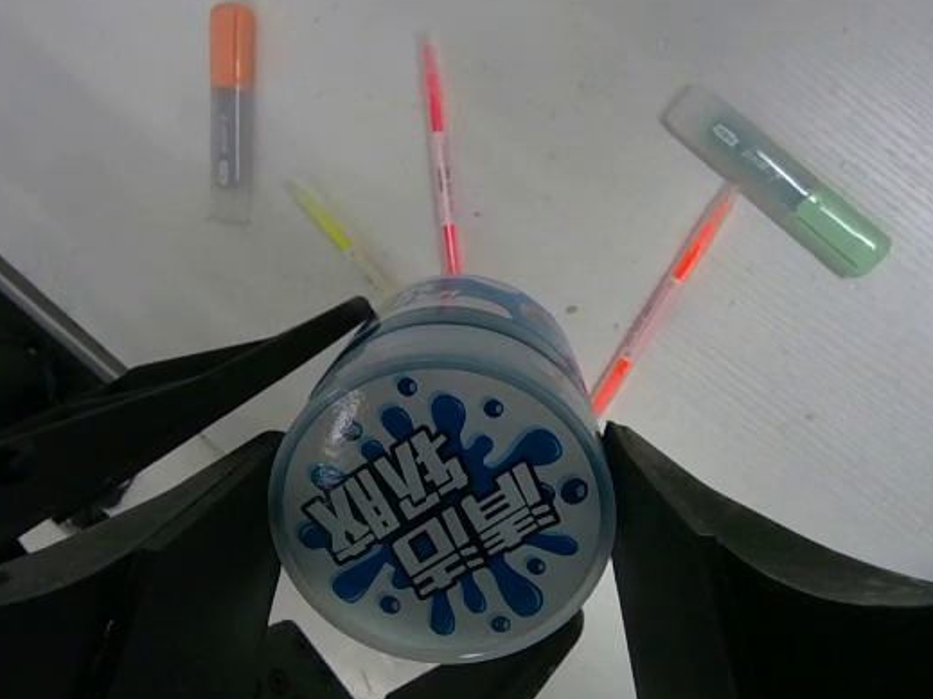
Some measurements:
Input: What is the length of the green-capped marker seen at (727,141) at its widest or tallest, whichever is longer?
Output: 11.9 centimeters
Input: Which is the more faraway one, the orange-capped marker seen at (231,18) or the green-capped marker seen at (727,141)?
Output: the orange-capped marker
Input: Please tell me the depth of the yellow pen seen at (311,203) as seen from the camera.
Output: 40.0 centimeters
